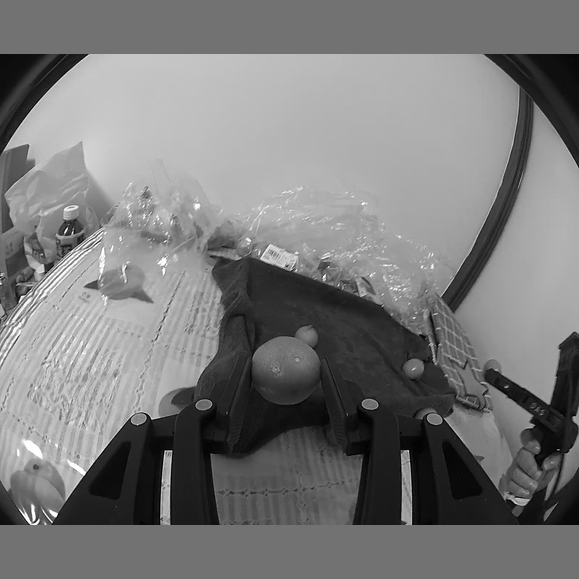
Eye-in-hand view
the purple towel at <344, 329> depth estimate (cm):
33.3
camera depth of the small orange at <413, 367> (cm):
28.6
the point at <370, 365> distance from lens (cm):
28.4
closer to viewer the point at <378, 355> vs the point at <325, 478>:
point at <325, 478>
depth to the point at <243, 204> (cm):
40.6
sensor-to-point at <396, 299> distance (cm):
41.8
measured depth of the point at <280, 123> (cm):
33.5
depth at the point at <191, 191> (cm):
27.3
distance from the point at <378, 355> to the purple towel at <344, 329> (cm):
6.8
